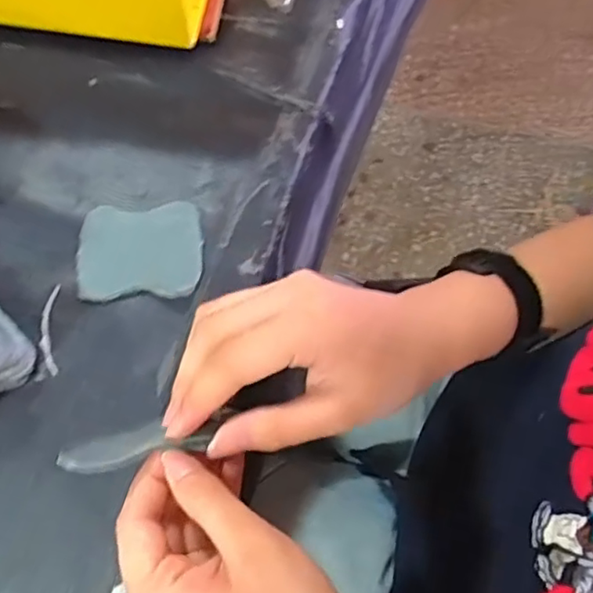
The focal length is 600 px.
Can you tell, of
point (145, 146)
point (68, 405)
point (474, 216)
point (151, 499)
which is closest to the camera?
point (151, 499)

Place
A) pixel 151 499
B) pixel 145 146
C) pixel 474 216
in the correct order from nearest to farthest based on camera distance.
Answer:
pixel 151 499 → pixel 145 146 → pixel 474 216

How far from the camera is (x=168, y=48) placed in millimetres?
428

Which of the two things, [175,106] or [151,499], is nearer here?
[151,499]

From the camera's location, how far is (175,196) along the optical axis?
1.316 feet

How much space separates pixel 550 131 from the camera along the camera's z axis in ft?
4.196

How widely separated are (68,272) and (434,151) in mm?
1017

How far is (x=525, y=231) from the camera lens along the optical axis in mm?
1195

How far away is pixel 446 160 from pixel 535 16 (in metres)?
0.423

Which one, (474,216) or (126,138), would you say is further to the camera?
(474,216)

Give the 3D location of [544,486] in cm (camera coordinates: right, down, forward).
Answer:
(12.0, 9.3, 29.2)

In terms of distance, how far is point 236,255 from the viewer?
39.5cm

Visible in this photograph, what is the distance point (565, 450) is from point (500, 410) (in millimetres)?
61

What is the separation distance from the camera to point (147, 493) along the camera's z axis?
0.812 feet

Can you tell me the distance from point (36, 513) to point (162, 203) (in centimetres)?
20.3

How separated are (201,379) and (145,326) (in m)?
0.148

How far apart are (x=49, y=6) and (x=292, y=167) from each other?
194 mm

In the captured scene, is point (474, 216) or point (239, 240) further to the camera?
point (474, 216)

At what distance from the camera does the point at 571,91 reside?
4.250 ft

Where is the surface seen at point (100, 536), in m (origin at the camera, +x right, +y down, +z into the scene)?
(-0.111, 0.137, 0.343)

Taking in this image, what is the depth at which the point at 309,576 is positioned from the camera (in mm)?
236

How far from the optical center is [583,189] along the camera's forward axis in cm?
123.9

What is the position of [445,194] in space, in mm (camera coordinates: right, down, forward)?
(303, -208, 1230)
